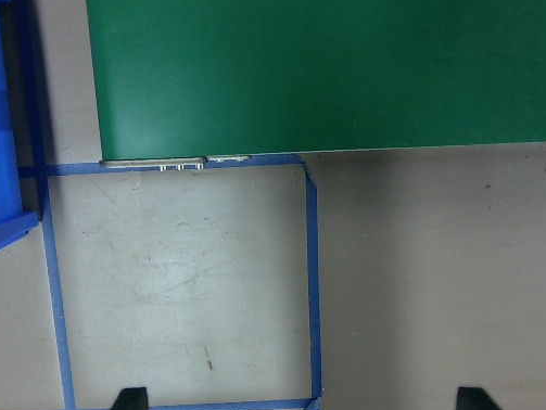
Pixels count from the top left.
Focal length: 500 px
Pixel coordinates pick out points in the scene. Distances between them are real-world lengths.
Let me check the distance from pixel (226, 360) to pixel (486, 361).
approx 0.257 m
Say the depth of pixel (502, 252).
Looks like 0.475 m.
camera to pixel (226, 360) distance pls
0.492 m.
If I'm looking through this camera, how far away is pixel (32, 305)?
The depth is 0.479 m.
